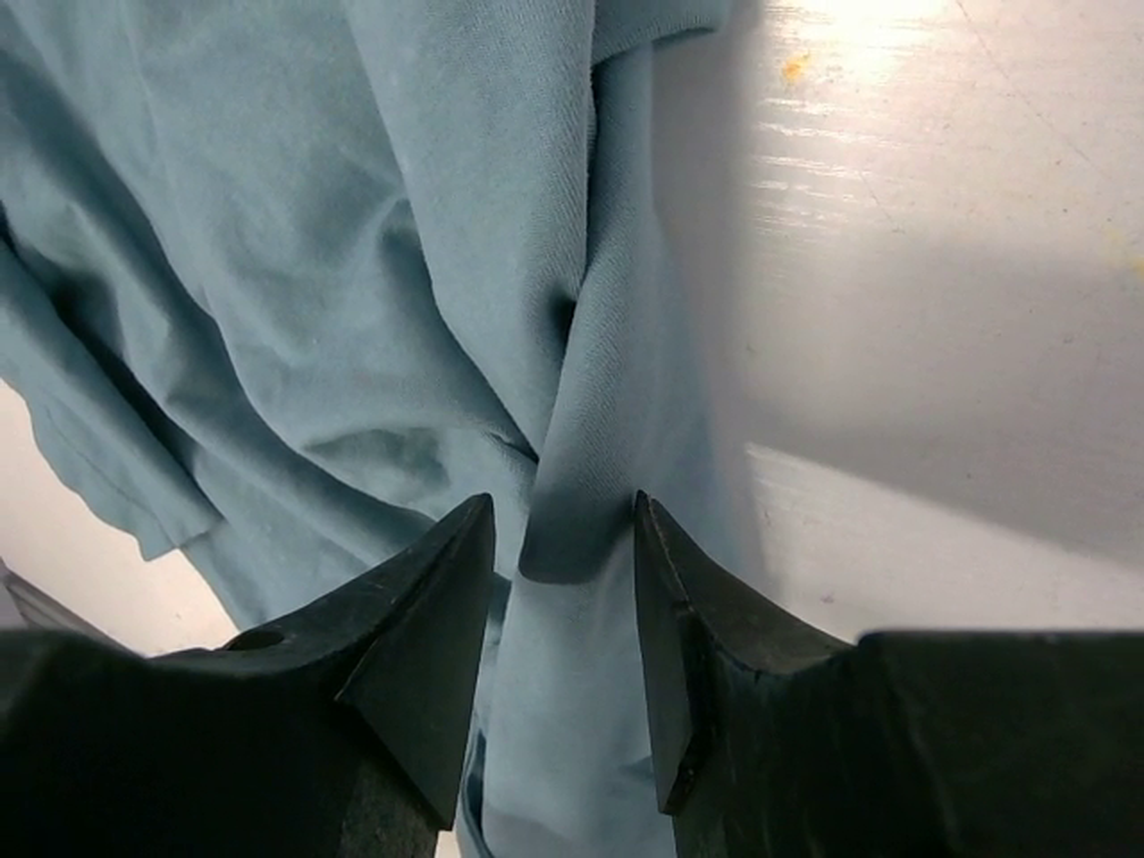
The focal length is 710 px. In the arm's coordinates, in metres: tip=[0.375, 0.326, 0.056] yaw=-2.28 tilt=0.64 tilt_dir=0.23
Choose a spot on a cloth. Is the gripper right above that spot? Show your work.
Cloth: pixel (340, 285)
Spot straight below the gripper: (561, 512)
Gap right in the picture: about -0.082 m
Gap up in the picture: about 0.031 m
Picture right, in the arm's axes = (cos(yaw), sin(yaw)) = (cos(-2.28), sin(-2.28)) = (-0.651, -0.759)
Picture up, in the arm's axes = (-sin(yaw), cos(yaw)) = (0.759, -0.651)
Move = gap right * picture right + gap up * picture up = -0.082 * (-0.651, -0.759) + 0.031 * (0.759, -0.651) = (0.077, 0.042) m
New position = tip + move = (0.375, 0.326) + (0.077, 0.042) = (0.452, 0.368) m
Distance to move = sqrt(0.077^2 + 0.042^2) = 0.088 m
Lined up (within 0.02 m)? 0.088 >= 0.02, so no
